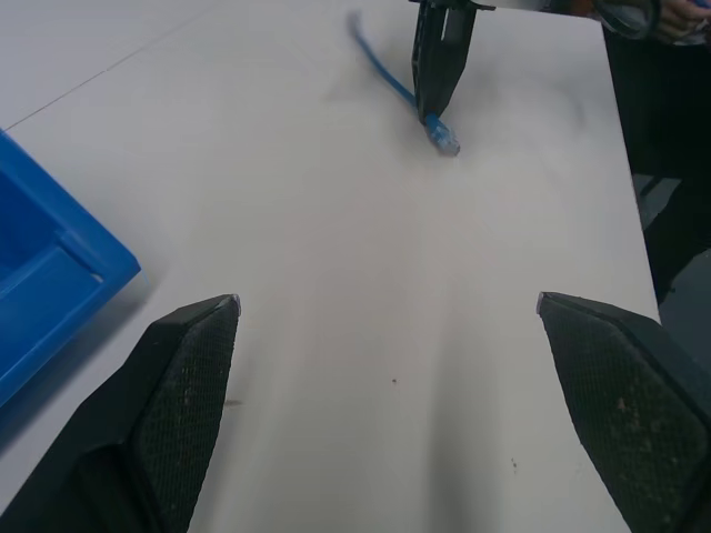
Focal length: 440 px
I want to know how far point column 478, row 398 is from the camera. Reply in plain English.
Point column 478, row 398 has a depth from the camera of 16.2 centimetres.

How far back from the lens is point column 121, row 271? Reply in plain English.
Relative to the camera, point column 121, row 271 sits at a depth of 16.5 centimetres.

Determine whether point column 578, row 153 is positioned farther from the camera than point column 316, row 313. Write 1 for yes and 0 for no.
1

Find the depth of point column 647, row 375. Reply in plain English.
Looking through the camera, point column 647, row 375 is about 6.6 centimetres away.

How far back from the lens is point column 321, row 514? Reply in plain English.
By my estimate, point column 321, row 514 is 13.1 centimetres from the camera.

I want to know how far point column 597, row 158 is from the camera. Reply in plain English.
The photo places point column 597, row 158 at a depth of 27.4 centimetres.

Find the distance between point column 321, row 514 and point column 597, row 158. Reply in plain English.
The actual distance between point column 321, row 514 and point column 597, row 158 is close to 26.0 centimetres.

